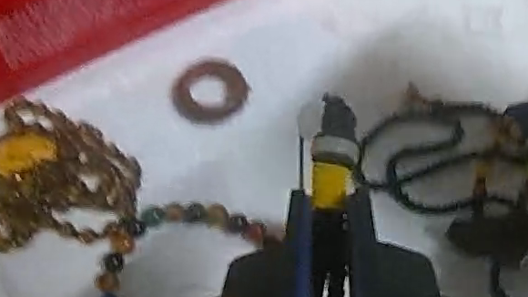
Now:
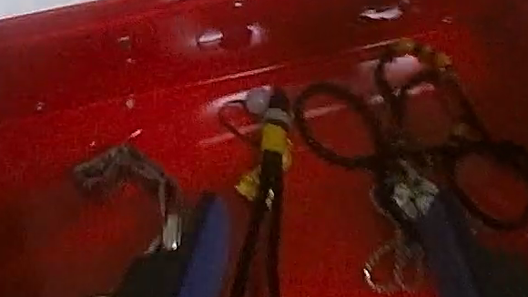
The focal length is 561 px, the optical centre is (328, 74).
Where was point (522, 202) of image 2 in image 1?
out of view
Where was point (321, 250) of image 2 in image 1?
out of view
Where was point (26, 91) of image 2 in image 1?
out of view
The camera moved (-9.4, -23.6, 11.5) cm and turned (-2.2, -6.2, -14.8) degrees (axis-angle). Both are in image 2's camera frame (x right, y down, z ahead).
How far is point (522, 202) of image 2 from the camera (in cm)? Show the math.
Same point in image 1: out of view, so can't triangulate
Depth ≈ 22.4 cm
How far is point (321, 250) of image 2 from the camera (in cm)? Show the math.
Same point in image 1: out of view, so can't triangulate
Depth ≈ 20.0 cm
